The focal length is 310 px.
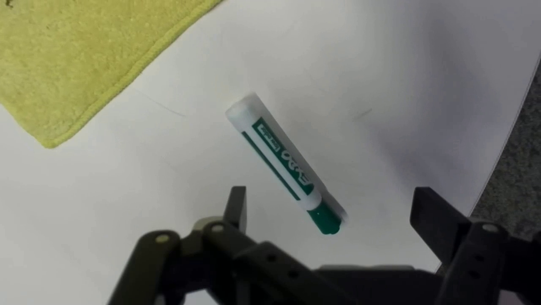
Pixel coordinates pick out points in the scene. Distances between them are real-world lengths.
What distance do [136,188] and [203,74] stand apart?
0.102m

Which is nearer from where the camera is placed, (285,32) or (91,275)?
(285,32)

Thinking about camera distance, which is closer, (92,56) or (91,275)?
(92,56)

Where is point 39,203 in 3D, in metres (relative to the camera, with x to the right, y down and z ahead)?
(-0.180, 0.038, 0.240)

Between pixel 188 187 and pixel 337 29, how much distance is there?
6.02 inches

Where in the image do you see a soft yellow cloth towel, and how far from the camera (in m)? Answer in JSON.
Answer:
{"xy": [85, 55], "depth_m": 0.202}

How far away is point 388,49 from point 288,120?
80mm

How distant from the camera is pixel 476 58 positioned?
0.669 ft

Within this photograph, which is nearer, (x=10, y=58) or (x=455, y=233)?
(x=455, y=233)

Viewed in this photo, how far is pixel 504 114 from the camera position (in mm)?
215

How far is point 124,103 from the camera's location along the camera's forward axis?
8.46 inches

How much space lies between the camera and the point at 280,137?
0.727 feet

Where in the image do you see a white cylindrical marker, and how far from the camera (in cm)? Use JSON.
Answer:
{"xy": [283, 164], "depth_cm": 21.1}

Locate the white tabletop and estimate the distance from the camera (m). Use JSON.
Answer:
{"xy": [93, 203], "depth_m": 0.240}

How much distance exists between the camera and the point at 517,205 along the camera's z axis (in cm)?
103.1

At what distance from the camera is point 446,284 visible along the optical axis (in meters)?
0.078

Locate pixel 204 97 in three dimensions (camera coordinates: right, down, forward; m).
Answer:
(-0.046, -0.039, 0.213)

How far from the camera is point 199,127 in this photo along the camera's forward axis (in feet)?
0.721

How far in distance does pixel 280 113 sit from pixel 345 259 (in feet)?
0.432

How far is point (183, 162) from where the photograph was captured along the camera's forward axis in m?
0.228
